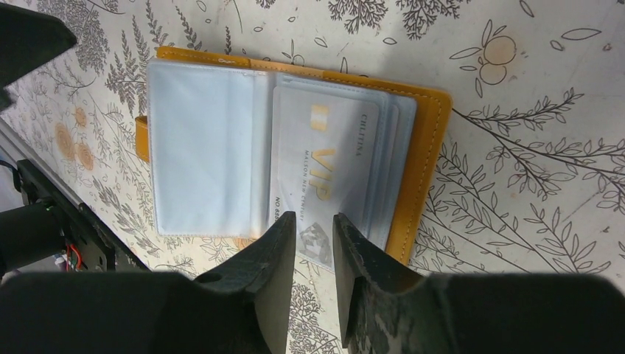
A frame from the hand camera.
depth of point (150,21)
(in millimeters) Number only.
204
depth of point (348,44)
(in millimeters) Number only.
139
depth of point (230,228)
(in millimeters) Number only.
180
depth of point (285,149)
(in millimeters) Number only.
156
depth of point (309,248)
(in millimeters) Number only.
167
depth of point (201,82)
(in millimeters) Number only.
154
